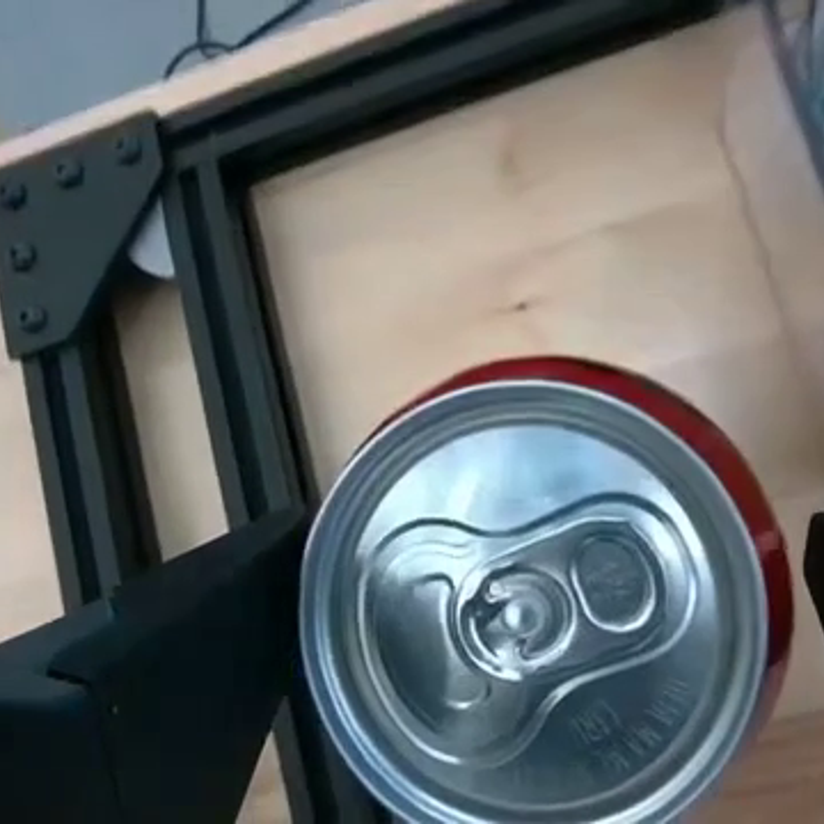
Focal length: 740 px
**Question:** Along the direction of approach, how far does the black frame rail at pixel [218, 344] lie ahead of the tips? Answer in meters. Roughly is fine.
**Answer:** About 0.11 meters.

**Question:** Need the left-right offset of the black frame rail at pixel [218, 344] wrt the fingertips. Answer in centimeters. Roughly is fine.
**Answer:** It comes to 9 centimeters to the left.

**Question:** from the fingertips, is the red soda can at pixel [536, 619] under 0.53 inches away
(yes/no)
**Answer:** no

